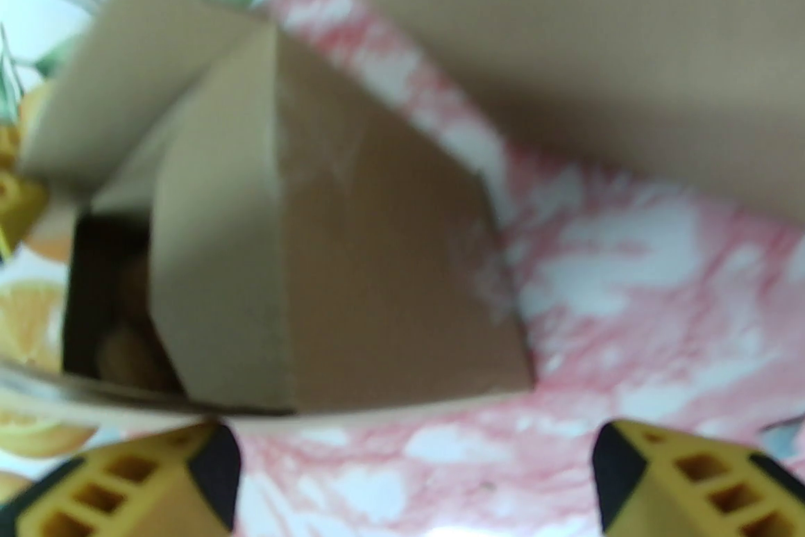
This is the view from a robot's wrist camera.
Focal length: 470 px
[request] hand lined up w/ the box near (319, 246) to within 1.9 cm? Reply YES or NO.
[reply] NO
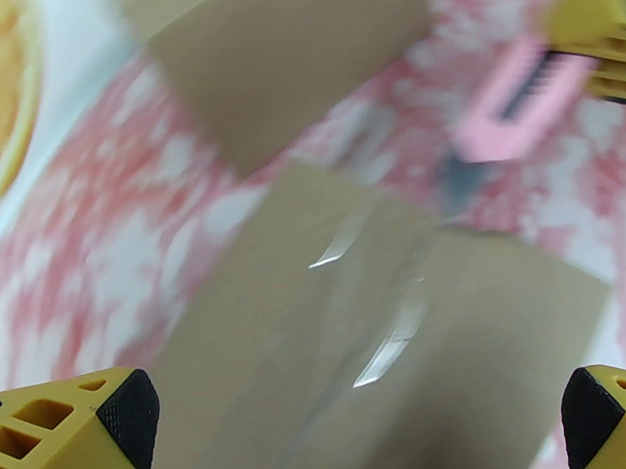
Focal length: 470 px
[request] hand lined up w/ the small cardboard box near (367, 364) to within 2 cm? Reply YES or NO.
[reply] NO
